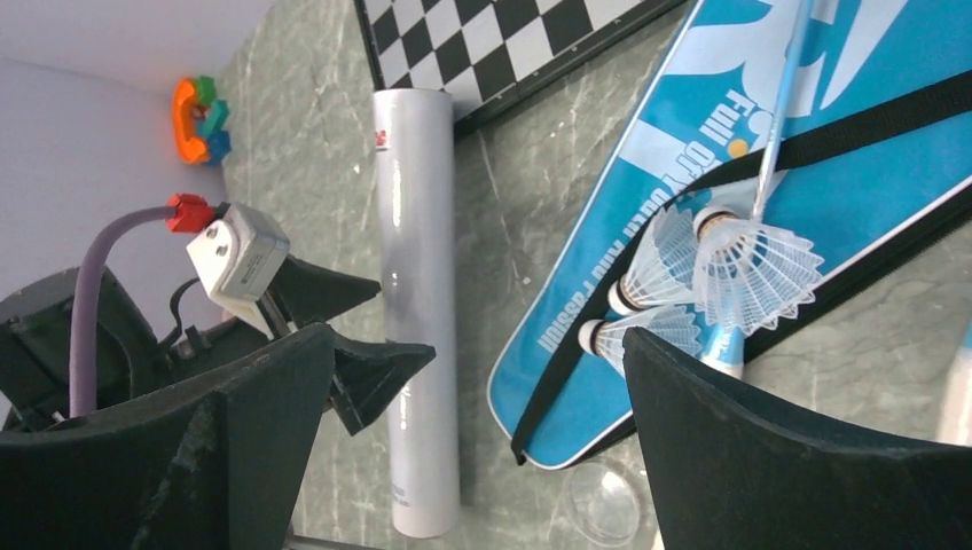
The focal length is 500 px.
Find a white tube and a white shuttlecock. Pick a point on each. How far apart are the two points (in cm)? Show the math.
White tube: at (413, 111), depth ≈ 38.4 cm
White shuttlecock: at (656, 281), depth ≈ 29.5 cm
Offset in the image plane ≈ 20.5 cm
Depth offset = 38.4 - 29.5 = 8.9 cm
Distance = sqrt(offset in the image plane^2 + depth offset^2) = sqrt(20.5^2 + 8.9^2) = 22.3 cm
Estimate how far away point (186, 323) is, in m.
0.728
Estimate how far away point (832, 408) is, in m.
0.293
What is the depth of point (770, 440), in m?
0.069
